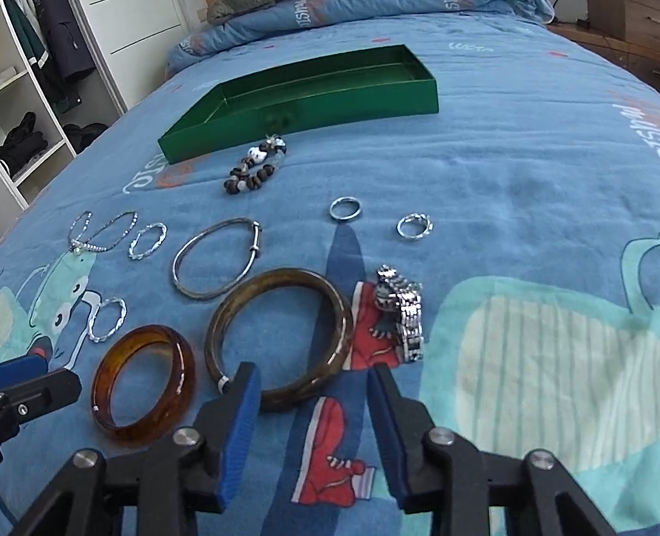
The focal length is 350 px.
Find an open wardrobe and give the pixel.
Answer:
(3, 46)

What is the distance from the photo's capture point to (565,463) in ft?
0.314

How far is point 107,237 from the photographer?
0.294 meters

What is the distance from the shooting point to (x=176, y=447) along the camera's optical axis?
0.067 m

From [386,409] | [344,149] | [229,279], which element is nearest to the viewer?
[386,409]

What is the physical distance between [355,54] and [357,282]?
1.384 ft

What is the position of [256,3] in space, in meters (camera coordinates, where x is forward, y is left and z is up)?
(1.046, 0.271, 1.045)

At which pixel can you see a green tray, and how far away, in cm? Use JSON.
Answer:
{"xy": [302, 99], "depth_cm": 30.3}

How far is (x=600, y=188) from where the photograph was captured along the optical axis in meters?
0.184

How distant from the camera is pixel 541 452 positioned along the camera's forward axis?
0.066 m

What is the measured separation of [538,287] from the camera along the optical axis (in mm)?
150

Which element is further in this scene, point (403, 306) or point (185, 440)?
point (403, 306)

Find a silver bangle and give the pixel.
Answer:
[215,257]

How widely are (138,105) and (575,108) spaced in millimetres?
1097

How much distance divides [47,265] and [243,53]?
37.40 inches

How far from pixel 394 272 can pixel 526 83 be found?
14.12 inches

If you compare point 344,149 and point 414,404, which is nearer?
point 414,404

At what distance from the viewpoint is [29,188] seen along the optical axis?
122.9 cm

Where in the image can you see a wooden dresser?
(641,0)

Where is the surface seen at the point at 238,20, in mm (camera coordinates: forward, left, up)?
(1100, 352, 1004)

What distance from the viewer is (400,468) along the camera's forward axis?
0.229ft

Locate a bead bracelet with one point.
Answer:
(257,167)

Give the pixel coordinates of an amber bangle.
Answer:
[144, 384]
